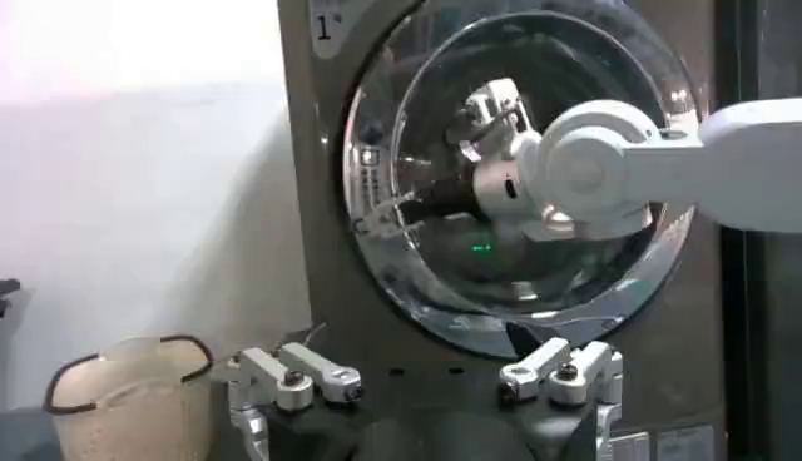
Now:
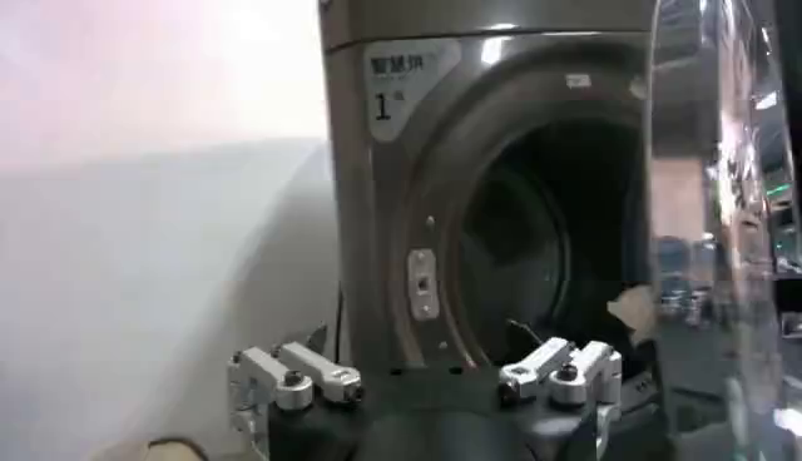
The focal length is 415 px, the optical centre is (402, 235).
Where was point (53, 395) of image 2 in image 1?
[83, 293]
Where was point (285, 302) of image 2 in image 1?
[279, 224]
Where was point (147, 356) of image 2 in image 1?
[159, 266]
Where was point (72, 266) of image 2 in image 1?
[91, 184]
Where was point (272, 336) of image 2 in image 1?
[268, 254]
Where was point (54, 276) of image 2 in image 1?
[77, 192]
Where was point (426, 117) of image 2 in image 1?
[362, 37]
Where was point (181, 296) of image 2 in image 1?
[186, 215]
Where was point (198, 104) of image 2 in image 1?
[198, 34]
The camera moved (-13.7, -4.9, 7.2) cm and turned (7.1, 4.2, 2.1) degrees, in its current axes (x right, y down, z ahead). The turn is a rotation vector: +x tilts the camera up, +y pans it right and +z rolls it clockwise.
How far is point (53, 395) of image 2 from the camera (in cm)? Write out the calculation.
Same point in image 1: (83, 293)
Lens distortion: small
With the camera's turn undone = (83, 293) rotated by (-7.1, -4.2, -2.1) degrees = (25, 366)
Parallax in y = 366 − 395 = -29 px
Pixels from centre = 366 − 235 = 131 px
Depth = (focal length × move down − pixels from centre × move ahead) ÷ parallax = (415 × (-4.9) − 131 × 7.2) ÷ (-29) = (-2033.5 − 943.2) ÷ (-29) = -2976.7 ÷ (-29) = 102.6 cm
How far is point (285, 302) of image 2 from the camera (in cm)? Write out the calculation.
Same point in image 1: (279, 224)
Lens distortion: small
With the camera's turn undone = (279, 224) rotated by (-7.1, -4.2, -2.1) degrees = (245, 281)
Parallax in x = 245 − 285 = -40 px
Pixels from centre = 245 − 402 = -157 px
Depth = (focal length × move right − pixels from centre × move ahead) ÷ parallax = (415 × (-13.7) − (-157) × 7.2) ÷ (-40) = (-5685.5 − (-1130.4)) ÷ (-40) = -4555.1 ÷ (-40) = 113.9 cm
